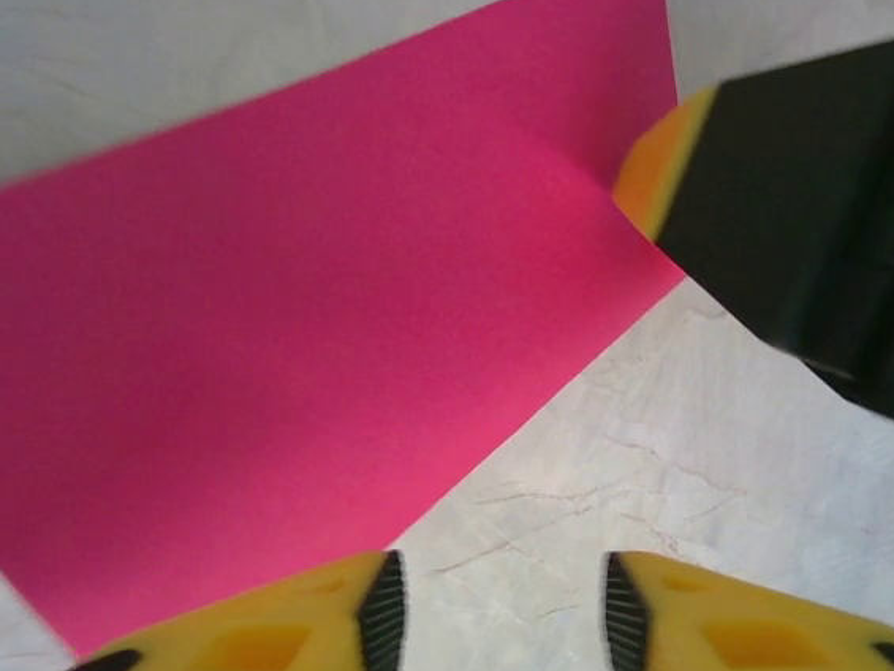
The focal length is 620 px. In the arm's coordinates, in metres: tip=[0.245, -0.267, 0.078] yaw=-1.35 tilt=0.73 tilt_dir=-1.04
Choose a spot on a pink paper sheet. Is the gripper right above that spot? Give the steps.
Pink paper sheet: pixel (282, 310)
Going straight down, the gripper lands at: (326, 458)
Error right in the picture ≈ -0.007 m
Error up in the picture ≈ 0.034 m
Picture right, in the arm's axes = (cos(yaw), sin(yaw)) = (cos(-1.35), sin(-1.35)) = (0.219, -0.976)
Picture up, in the arm's axes = (-sin(yaw), cos(yaw)) = (0.976, 0.219)
Move = error right × picture right + error up × picture up = -0.007 × (0.219, -0.976) + 0.034 × (0.976, 0.219) = (0.032, 0.014) m
Goal = tip + move = (0.245, -0.267) + (0.032, 0.014) = (0.277, -0.253) m
Length of the move = √(0.032² + 0.014²) = 0.035 m
Lined up (within 0.02 m)? 0.035 ≥ 0.02, so no
